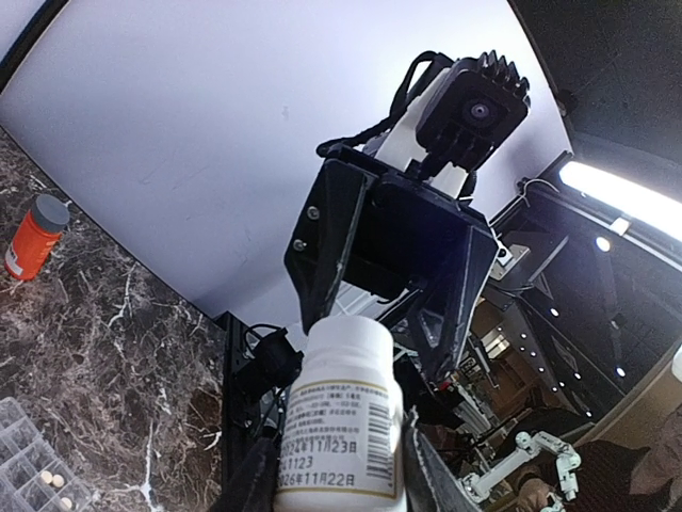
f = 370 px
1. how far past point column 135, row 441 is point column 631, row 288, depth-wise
about 2.698 m
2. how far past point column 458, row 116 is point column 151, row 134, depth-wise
about 0.467 m
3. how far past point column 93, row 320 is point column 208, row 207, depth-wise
about 0.262 m
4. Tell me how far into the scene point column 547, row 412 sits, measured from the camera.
about 2.411 m
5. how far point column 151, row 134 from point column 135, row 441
about 0.526 m
